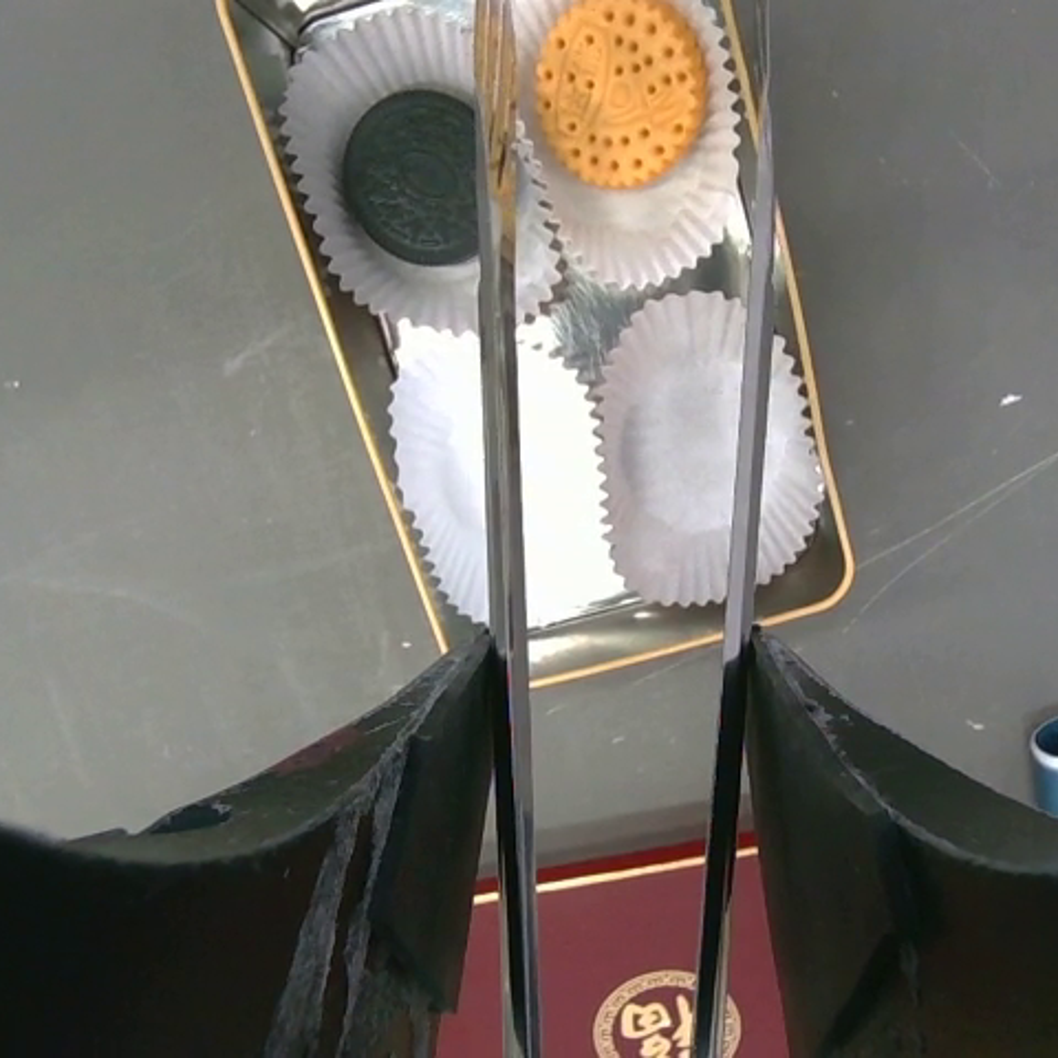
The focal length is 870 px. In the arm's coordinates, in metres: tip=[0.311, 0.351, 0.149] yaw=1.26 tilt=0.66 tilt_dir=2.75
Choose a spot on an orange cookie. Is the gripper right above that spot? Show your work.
Orange cookie: pixel (622, 76)
Where the gripper would land: (603, 528)
Gap right in the picture: about 0.004 m
Gap up in the picture: about 0.121 m
Picture right, in the arm's axes = (cos(yaw), sin(yaw)) = (cos(1.26), sin(1.26)) = (0.306, 0.952)
Picture up, in the arm's axes = (-sin(yaw), cos(yaw)) = (-0.952, 0.306)
Move = gap right * picture right + gap up * picture up = 0.004 * (0.306, 0.952) + 0.121 * (-0.952, 0.306) = (-0.114, 0.041) m
Goal = tip + move = (0.311, 0.351) + (-0.114, 0.041) = (0.197, 0.392) m
Length of the move = sqrt((-0.114)^2 + 0.041^2) = 0.121 m
Lined up (within 0.02 m)? 0.121 >= 0.02, so no
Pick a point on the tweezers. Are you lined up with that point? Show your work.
Tweezers: pixel (494, 42)
Where the gripper would land: (603, 528)
Gap right in the picture: about -0.029 m
Gap up in the picture: about 0.128 m
Picture right, in the arm's axes = (cos(yaw), sin(yaw)) = (cos(1.26), sin(1.26)) = (0.306, 0.952)
Picture up, in the arm's axes = (-sin(yaw), cos(yaw)) = (-0.952, 0.306)
Move = gap right * picture right + gap up * picture up = -0.029 * (0.306, 0.952) + 0.128 * (-0.952, 0.306) = (-0.131, 0.012) m
Goal = tip + move = (0.311, 0.351) + (-0.131, 0.012) = (0.180, 0.363) m
Length of the move = sqrt((-0.131)^2 + 0.012^2) = 0.132 m
Lined up (within 0.02 m)? 0.132 >= 0.02, so no
